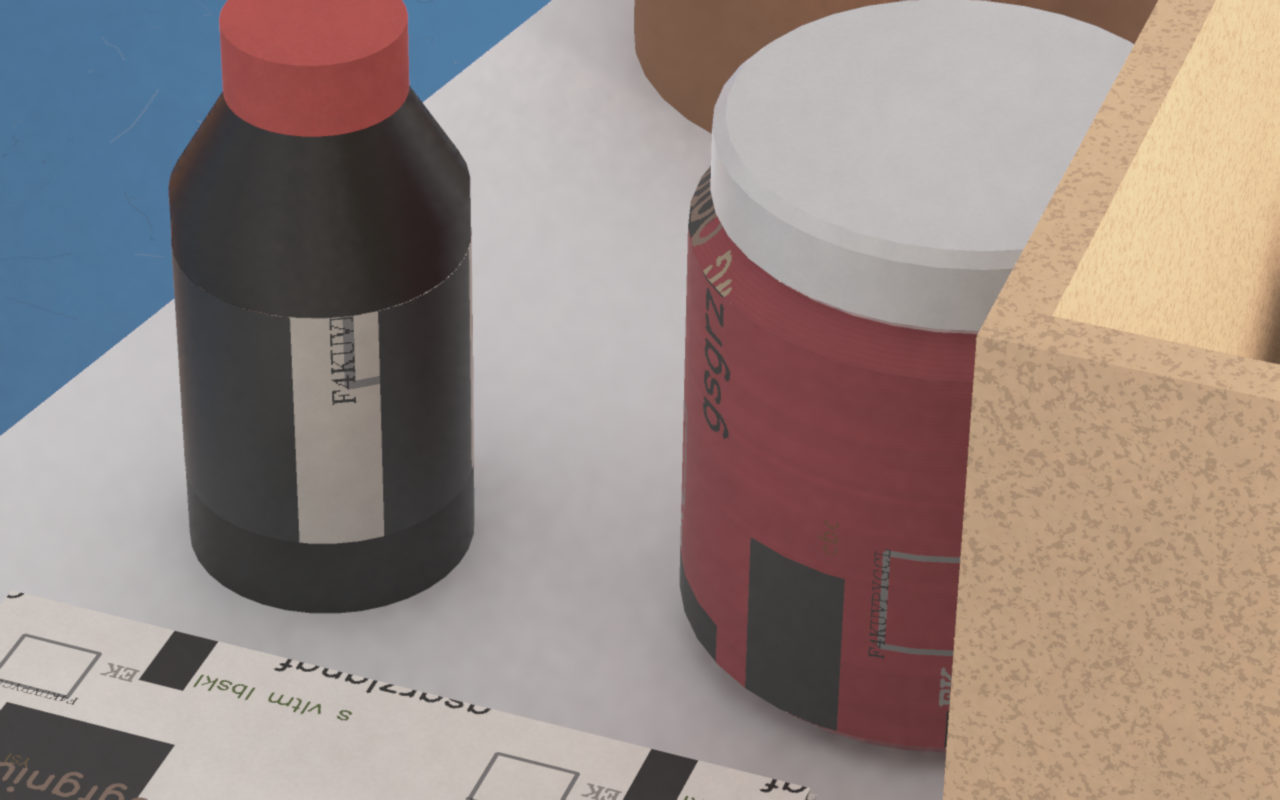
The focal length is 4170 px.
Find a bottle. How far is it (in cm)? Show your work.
Location: (324, 315)
Endpoints: (175, 308), (472, 304)
Apparent span = √((472 - 175)² + (308 - 304)²) = 297 px
Physical span ≈ 4.9 cm
Distance = focal length · physical span / apparent span = 4170 · 4.9 / 297 = 68.8 cm
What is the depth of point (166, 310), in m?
0.777
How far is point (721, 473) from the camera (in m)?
0.663
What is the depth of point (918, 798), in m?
0.668
